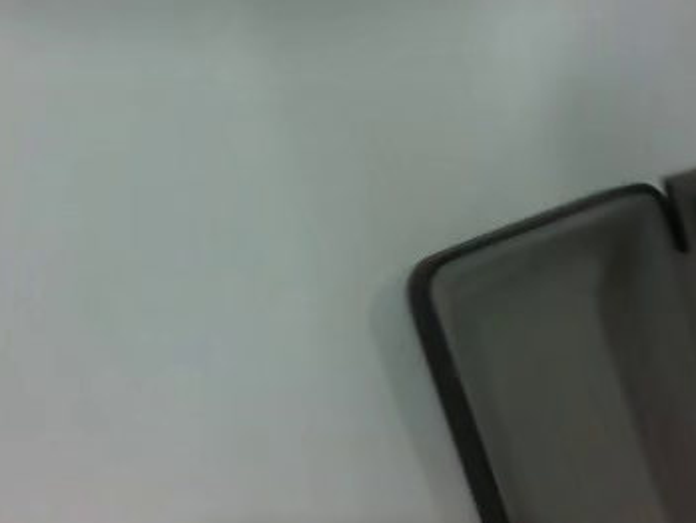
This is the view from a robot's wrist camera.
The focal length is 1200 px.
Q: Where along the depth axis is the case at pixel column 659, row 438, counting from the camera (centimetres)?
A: 31.4 cm
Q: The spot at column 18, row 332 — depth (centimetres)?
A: 27.3 cm
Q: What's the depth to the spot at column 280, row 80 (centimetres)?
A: 28.8 cm
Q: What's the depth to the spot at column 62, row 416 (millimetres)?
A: 277 mm
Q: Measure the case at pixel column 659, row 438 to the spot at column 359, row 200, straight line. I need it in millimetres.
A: 99 mm
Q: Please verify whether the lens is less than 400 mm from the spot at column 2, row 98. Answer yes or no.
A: yes
